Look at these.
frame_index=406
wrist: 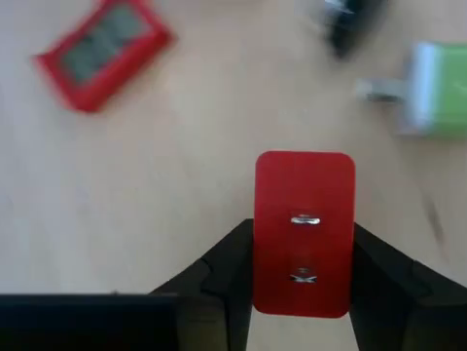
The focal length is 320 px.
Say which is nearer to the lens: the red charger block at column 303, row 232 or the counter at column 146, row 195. The red charger block
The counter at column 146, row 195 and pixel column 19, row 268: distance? 8.7 cm
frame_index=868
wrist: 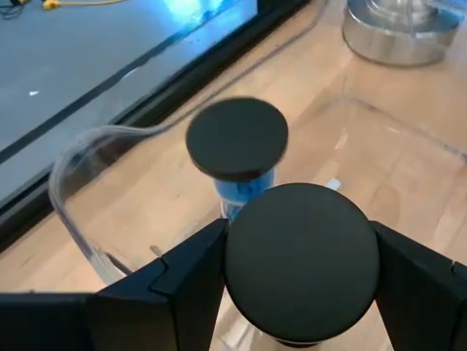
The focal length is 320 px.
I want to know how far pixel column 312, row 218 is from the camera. 9.4 cm
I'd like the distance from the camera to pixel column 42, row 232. 24.4 cm
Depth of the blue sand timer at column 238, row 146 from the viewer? 13.7 cm
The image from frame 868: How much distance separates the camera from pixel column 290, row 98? 30.2 cm
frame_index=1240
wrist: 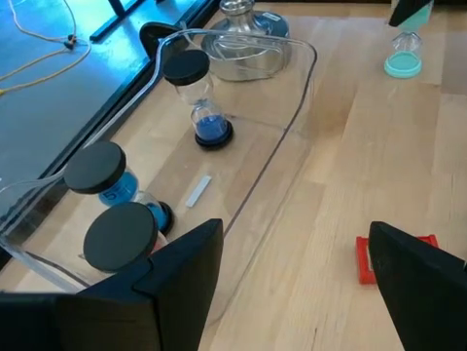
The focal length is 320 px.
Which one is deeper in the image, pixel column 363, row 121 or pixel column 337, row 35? Pixel column 337, row 35
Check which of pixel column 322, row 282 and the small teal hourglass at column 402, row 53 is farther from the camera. The small teal hourglass at column 402, row 53
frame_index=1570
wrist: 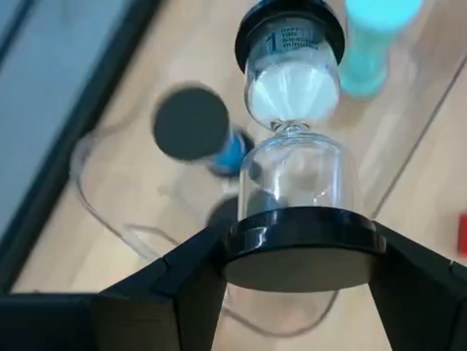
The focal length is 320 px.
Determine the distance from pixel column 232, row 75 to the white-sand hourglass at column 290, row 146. 22.1 cm
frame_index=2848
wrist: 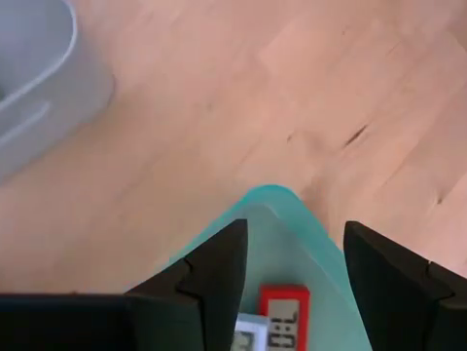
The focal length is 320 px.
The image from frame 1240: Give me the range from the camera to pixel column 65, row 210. 37.2 cm
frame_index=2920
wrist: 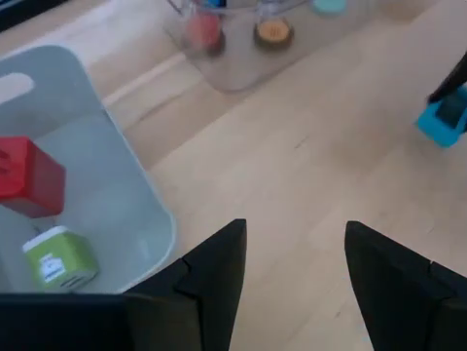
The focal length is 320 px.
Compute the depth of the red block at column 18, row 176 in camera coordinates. 23.2 cm
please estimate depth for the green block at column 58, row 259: 23.2 cm
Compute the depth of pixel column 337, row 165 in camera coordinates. 29.3 cm
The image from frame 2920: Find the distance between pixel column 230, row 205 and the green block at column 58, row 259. 13.3 cm
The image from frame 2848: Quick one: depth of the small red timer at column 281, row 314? 21.5 cm
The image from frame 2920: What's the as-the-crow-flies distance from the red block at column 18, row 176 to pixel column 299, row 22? 32.1 cm
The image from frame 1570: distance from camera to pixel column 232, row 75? 29.6 cm
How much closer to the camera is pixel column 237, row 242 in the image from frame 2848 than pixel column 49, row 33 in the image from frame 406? 9.9 cm
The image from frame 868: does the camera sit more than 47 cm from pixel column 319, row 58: No
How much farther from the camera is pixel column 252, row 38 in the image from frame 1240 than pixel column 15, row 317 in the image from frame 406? 38.2 cm
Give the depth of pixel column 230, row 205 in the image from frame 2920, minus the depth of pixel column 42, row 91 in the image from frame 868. -147.1 cm
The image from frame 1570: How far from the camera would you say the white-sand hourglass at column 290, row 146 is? 9.3 cm
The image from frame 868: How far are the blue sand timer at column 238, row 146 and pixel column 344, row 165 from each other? 14.3 cm
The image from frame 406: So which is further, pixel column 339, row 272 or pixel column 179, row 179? Pixel column 179, row 179
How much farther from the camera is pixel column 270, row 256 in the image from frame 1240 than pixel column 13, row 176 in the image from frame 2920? 4.5 cm
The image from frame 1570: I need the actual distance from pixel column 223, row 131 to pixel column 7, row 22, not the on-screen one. 164.4 cm
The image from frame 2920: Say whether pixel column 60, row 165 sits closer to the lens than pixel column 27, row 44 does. Yes
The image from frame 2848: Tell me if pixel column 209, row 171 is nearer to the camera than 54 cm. Yes
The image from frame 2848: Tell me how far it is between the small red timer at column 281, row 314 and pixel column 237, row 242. 15.4 cm
